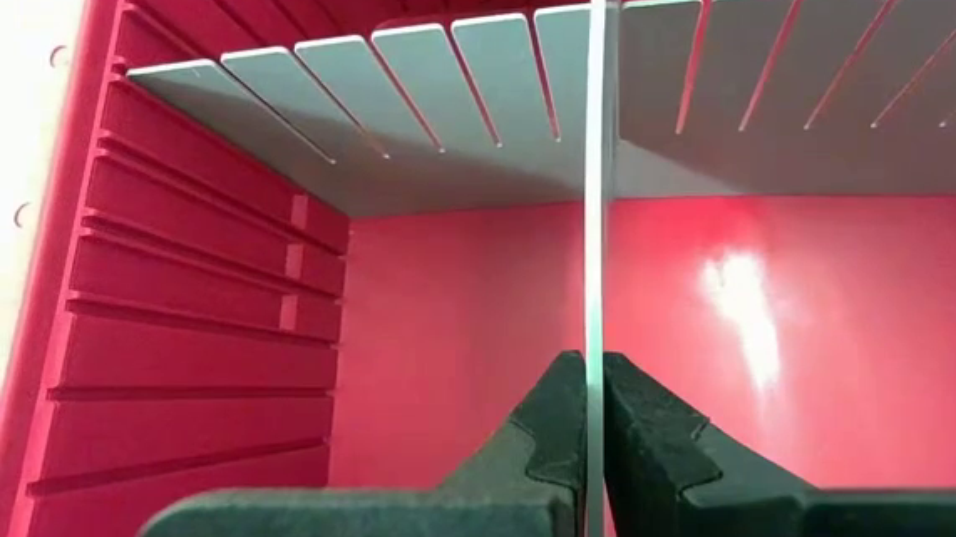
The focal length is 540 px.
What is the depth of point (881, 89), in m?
0.22
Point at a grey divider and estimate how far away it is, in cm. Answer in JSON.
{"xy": [198, 89], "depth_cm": 22.1}
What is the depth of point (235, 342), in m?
0.27
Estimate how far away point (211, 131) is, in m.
0.25
